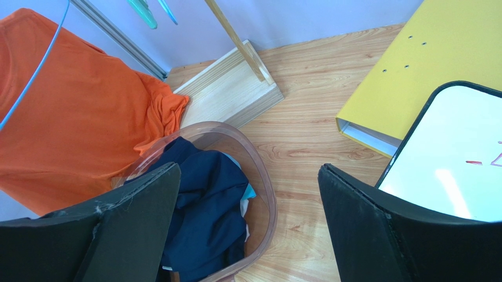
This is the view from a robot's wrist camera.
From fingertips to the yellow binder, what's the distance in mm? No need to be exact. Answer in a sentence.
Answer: The yellow binder is located 447 millimeters from the end effector's fingertips.
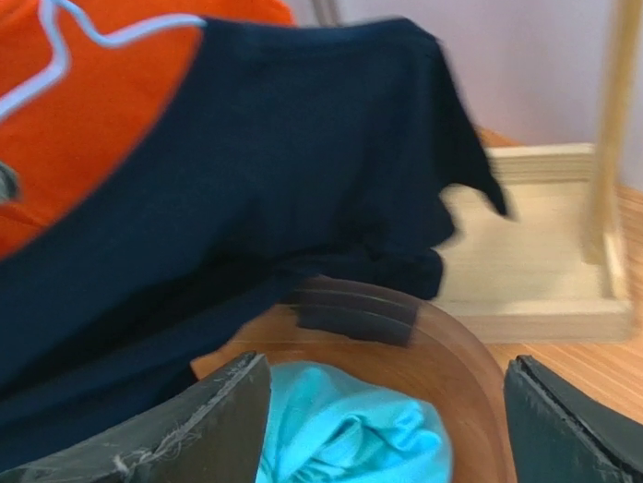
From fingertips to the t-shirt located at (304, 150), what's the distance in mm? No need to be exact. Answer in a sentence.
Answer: The t-shirt located at (304, 150) is located 219 millimeters from the end effector's fingertips.
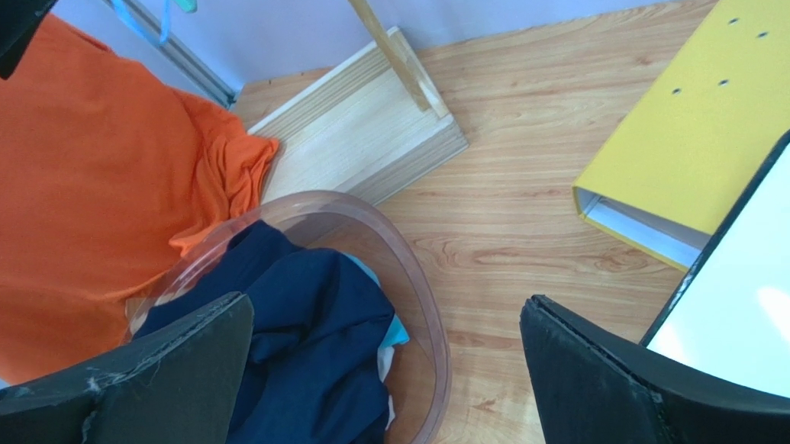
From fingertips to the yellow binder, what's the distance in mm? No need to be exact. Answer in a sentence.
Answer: The yellow binder is located 429 millimeters from the end effector's fingertips.
